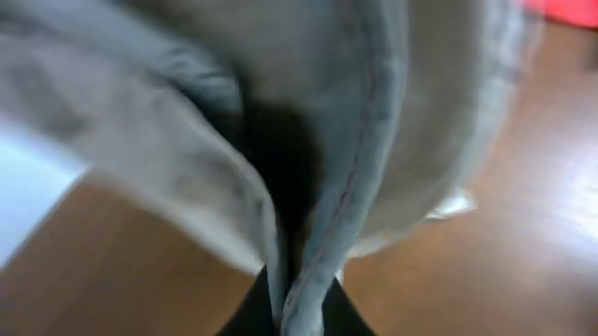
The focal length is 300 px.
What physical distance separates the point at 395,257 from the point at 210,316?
0.222 metres

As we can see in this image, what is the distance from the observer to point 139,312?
1.235ft

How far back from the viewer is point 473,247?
307 mm

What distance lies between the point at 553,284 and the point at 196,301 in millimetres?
373

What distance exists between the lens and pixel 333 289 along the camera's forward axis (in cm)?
7.2

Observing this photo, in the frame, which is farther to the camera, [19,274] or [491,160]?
[19,274]

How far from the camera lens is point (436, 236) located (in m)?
0.320

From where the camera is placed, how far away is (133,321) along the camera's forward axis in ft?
1.227

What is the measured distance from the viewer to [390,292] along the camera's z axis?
1.023ft

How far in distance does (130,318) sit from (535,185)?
49.3 centimetres

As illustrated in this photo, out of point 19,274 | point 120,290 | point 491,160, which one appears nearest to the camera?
point 491,160

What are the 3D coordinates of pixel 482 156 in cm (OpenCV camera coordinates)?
(20.5, -1.4, 33.9)

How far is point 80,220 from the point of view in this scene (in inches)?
18.05

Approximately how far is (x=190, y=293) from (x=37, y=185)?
0.301 metres

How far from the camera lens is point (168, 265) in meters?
0.391

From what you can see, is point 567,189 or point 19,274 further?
point 19,274

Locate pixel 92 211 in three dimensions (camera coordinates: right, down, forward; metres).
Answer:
(-0.317, 0.065, 0.460)

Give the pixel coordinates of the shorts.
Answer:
(375, 140)
